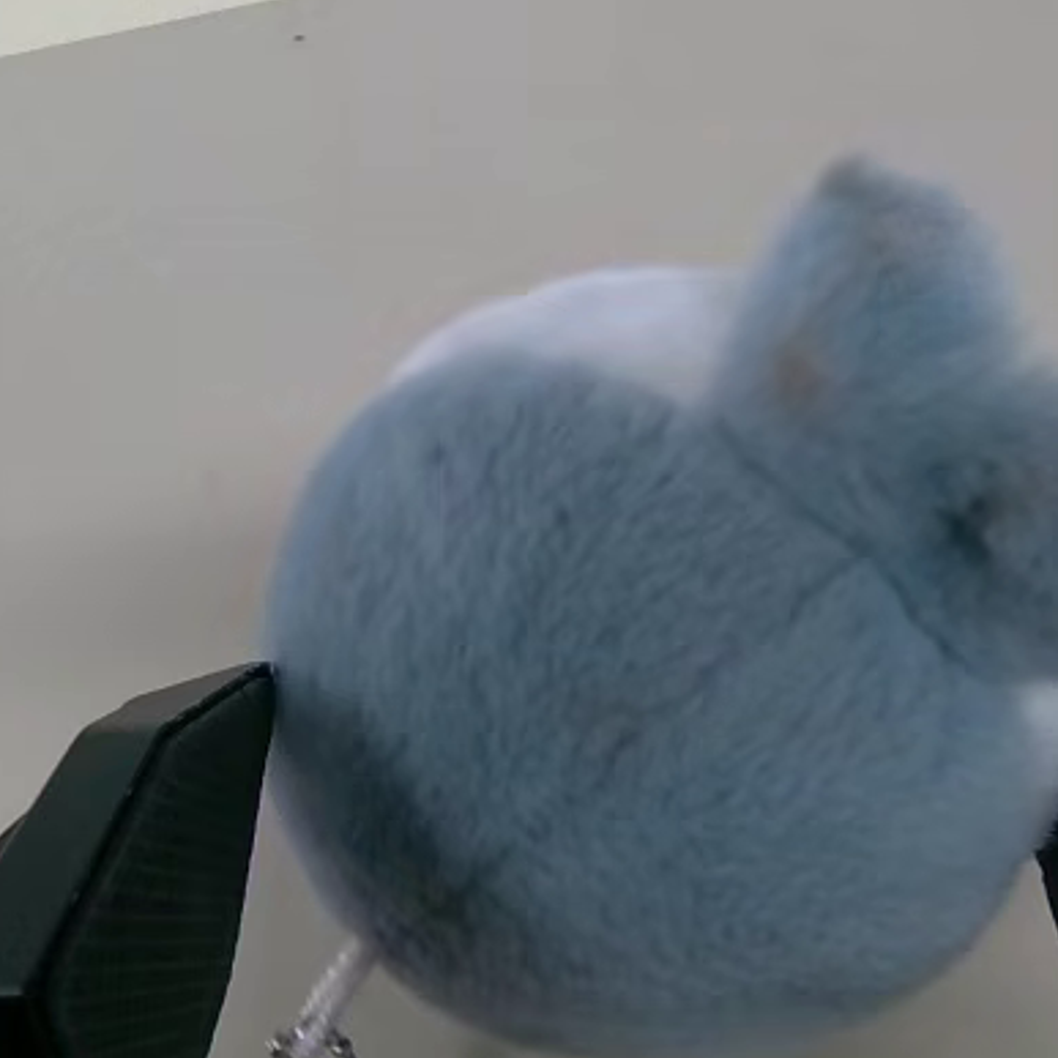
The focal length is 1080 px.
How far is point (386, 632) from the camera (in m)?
0.088
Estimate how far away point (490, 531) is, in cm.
8.3
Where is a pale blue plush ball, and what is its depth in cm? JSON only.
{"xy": [717, 682], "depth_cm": 7.7}
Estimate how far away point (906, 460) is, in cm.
7.3
